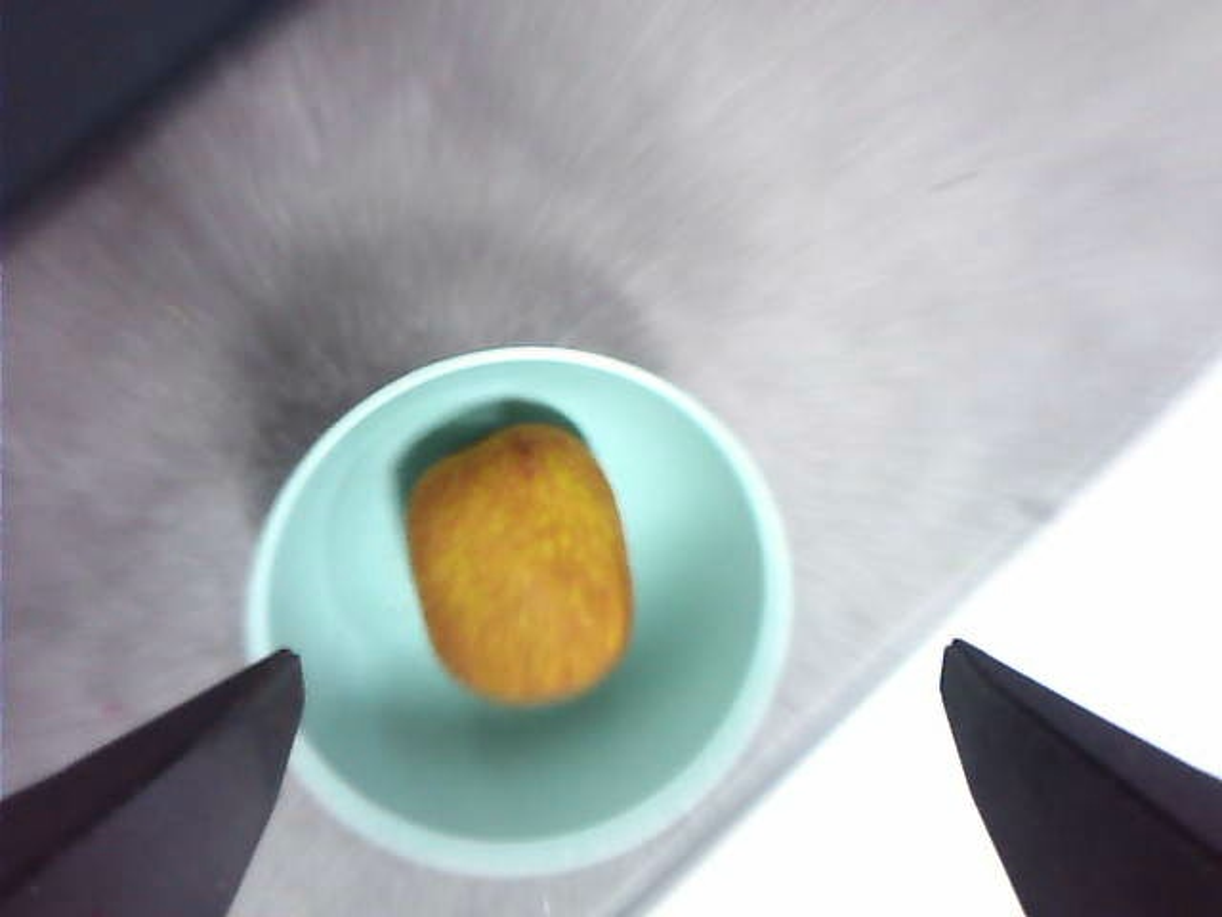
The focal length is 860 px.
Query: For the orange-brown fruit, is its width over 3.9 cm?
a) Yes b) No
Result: a)
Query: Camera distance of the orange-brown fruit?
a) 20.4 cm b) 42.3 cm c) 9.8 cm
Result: a)
